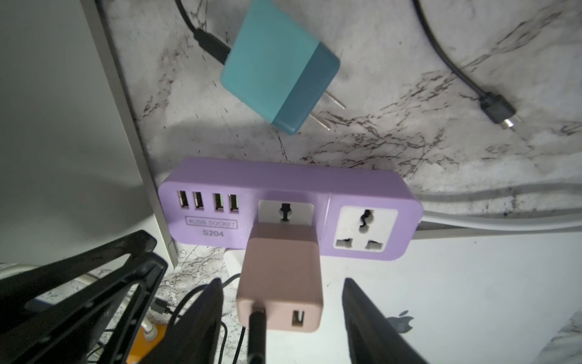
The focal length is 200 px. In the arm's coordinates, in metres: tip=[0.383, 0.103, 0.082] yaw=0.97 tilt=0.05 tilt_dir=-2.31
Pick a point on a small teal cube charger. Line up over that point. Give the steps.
Small teal cube charger: at (279, 71)
Going straight down, the gripper lands at: (285, 293)
Error right in the picture ~ -0.005 m
Error up in the picture ~ 0.086 m
Picture right, in the arm's axes = (cos(yaw), sin(yaw)) = (cos(0.97), sin(0.97)) = (0.565, 0.825)
Picture up, in the arm's axes = (-sin(yaw), cos(yaw)) = (-0.825, 0.565)
Move = error right * picture right + error up * picture up = -0.005 * (0.565, 0.825) + 0.086 * (-0.825, 0.565) = (-0.074, 0.044) m
Goal = tip + move = (0.383, 0.103) + (-0.074, 0.044) = (0.309, 0.147) m
Length of the move = sqrt((-0.074)**2 + 0.044**2) = 0.086 m
Lined up before the move (within 0.02 m)? 0.086 >= 0.02, so no
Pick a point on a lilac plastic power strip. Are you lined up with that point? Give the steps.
Lilac plastic power strip: at (330, 187)
Going straight down, the gripper lands at: (285, 293)
Error right in the picture ~ 0.024 m
Error up in the picture ~ 0.030 m
Picture right, in the arm's axes = (cos(yaw), sin(yaw)) = (cos(0.97), sin(0.97)) = (0.565, 0.825)
Picture up, in the arm's axes = (-sin(yaw), cos(yaw)) = (-0.825, 0.565)
Move = error right * picture right + error up * picture up = 0.024 * (0.565, 0.825) + 0.030 * (-0.825, 0.565) = (-0.011, 0.037) m
Goal = tip + move = (0.383, 0.103) + (-0.011, 0.037) = (0.372, 0.140) m
Length of the move = sqrt((-0.011)**2 + 0.037**2) = 0.039 m
Lined up (within 0.02 m)? 0.039 >= 0.02, so no
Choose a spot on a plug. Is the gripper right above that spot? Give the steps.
Plug: at (279, 284)
Going straight down, the gripper lands at: (285, 293)
Error right in the picture ~ -0.002 m
Error up in the picture ~ 0.003 m
Picture right, in the arm's axes = (cos(yaw), sin(yaw)) = (cos(0.97), sin(0.97)) = (0.565, 0.825)
Picture up, in the arm's axes = (-sin(yaw), cos(yaw)) = (-0.825, 0.565)
Move = error right * picture right + error up * picture up = -0.002 * (0.565, 0.825) + 0.003 * (-0.825, 0.565) = (-0.004, 0.000) m
Goal = tip + move = (0.383, 0.103) + (-0.004, 0.000) = (0.379, 0.103) m
Length of the move = sqrt((-0.004)**2 + 0.000**2) = 0.004 m
Lined up (within 0.02 m)? 0.004 < 0.02, so yes
